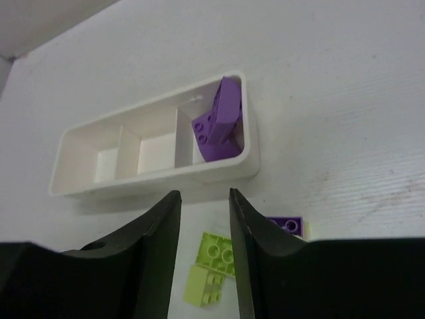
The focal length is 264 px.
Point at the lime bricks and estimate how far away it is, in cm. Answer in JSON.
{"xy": [213, 266], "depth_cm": 24.2}
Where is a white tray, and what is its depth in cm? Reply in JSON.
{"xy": [154, 178], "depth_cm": 25.6}
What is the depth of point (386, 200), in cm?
21.5
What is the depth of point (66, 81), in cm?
54.0
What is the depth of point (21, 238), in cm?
43.1
